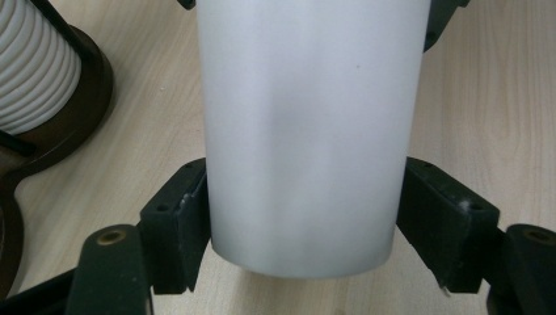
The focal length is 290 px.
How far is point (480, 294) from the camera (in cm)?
12.5
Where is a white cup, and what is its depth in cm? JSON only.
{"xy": [311, 62], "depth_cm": 5.3}
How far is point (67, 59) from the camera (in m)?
0.158
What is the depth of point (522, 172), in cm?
15.7
